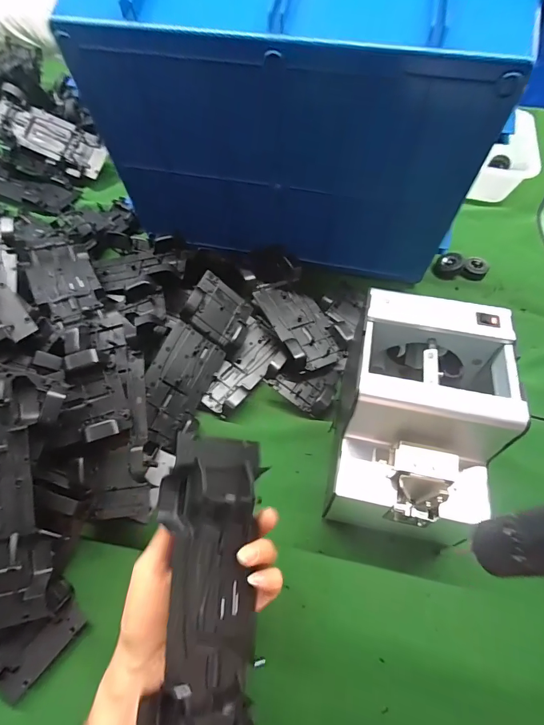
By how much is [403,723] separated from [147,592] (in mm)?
232

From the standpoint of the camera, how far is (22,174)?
711 mm

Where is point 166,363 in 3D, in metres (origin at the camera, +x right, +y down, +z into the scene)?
(-0.114, 0.004, 0.407)

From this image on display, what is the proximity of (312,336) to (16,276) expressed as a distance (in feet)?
1.156

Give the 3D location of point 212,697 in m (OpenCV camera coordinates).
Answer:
(-0.038, 0.212, 0.220)

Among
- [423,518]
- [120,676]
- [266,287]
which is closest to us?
[120,676]

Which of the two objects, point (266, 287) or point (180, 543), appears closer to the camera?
point (180, 543)

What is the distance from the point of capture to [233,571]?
9.94 inches

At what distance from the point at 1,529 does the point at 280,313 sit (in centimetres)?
34.7

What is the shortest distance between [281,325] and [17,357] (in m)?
0.277

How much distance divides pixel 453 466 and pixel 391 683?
0.188 metres

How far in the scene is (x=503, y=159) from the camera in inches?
28.95

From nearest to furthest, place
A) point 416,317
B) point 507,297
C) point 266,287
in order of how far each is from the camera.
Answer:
point 416,317 → point 266,287 → point 507,297

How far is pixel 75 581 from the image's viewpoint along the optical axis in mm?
322

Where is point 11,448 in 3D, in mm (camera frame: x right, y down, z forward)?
(-206, 70, 293)

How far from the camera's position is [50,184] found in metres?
0.687

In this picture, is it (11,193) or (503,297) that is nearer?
(503,297)

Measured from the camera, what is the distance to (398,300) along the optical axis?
345 mm

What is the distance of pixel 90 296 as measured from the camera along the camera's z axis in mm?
433

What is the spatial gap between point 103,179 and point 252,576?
2.345 feet

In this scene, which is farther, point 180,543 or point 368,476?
point 368,476

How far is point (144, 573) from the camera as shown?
246 mm

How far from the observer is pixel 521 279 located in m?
0.598
